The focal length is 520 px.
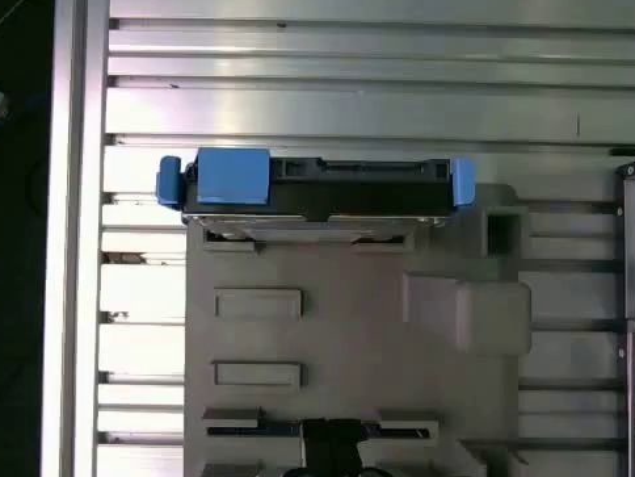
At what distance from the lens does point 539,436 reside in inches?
13.73

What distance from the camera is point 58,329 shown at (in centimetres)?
33.5

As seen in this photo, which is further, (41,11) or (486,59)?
(41,11)

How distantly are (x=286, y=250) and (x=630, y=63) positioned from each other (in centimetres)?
26.7

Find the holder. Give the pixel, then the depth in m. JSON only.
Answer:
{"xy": [337, 343], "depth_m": 0.336}

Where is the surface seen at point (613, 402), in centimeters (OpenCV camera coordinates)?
(19.7, 11.0, 35.2)

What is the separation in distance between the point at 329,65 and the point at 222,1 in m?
0.085

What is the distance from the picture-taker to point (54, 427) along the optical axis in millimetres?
332

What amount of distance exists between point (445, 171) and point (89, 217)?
0.808ft

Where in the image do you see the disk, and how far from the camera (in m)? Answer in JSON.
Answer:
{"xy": [318, 185], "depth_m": 0.193}

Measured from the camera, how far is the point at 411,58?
355 mm

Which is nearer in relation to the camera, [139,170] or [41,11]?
[139,170]

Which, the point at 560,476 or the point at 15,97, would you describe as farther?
the point at 15,97

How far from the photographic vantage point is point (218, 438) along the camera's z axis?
12.98 inches

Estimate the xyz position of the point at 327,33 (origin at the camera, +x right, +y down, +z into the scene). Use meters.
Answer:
(0.006, -0.139, 0.354)

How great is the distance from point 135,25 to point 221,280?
0.601ft

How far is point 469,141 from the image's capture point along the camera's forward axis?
1.162 ft

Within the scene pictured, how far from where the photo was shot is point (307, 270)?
336mm

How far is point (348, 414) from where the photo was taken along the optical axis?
334mm
